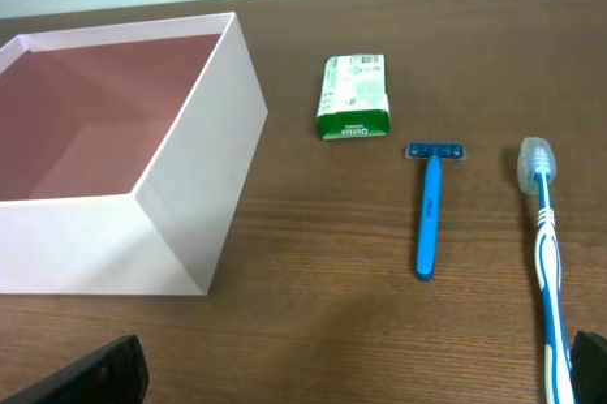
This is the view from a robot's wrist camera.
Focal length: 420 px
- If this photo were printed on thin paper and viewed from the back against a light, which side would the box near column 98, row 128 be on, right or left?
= right
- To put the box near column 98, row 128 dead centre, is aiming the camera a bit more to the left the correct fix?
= yes
